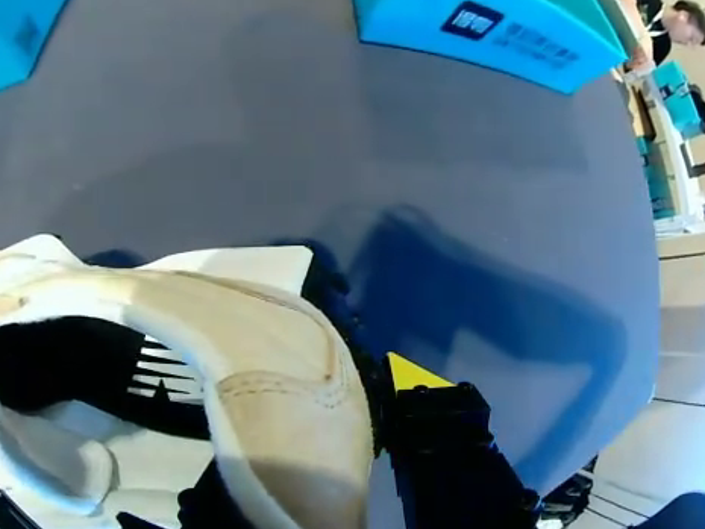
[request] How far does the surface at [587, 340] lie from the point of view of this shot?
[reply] About 36.4cm
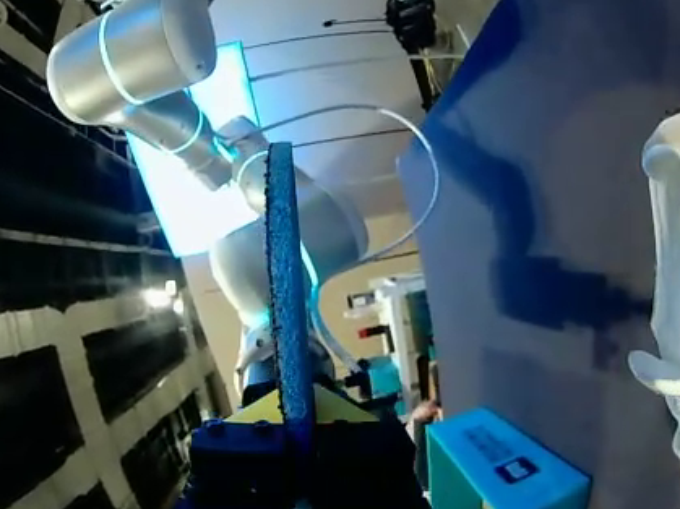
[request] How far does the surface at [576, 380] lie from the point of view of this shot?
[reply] About 35.5cm
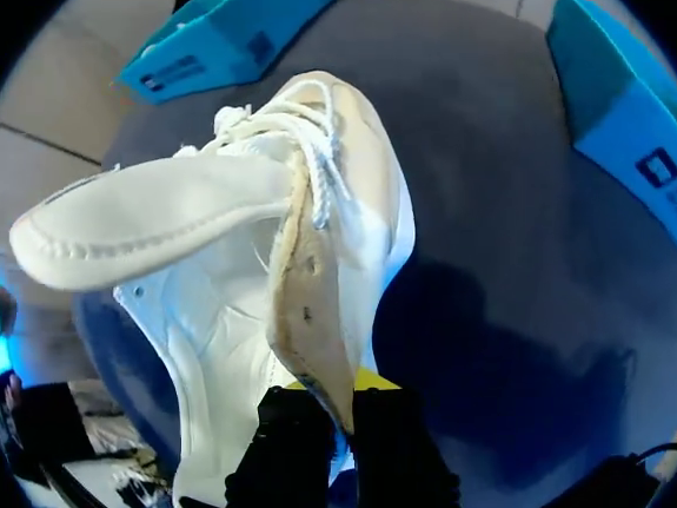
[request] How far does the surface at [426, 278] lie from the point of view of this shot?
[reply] About 18.8cm
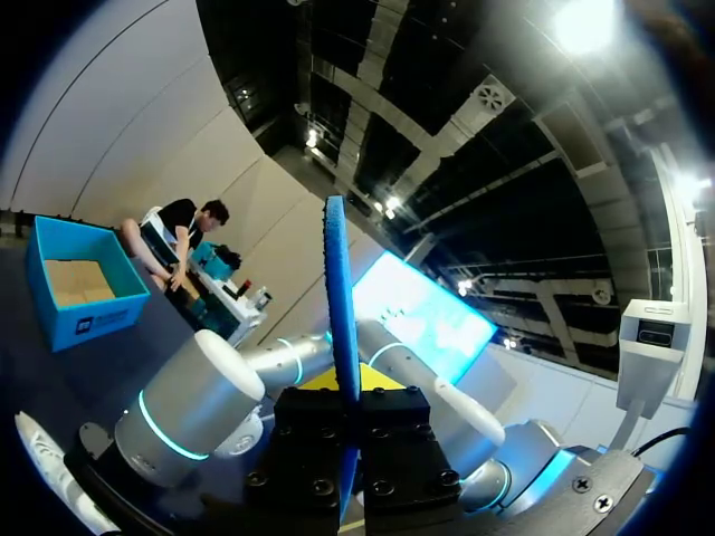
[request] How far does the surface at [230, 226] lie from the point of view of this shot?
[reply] About 224.0cm
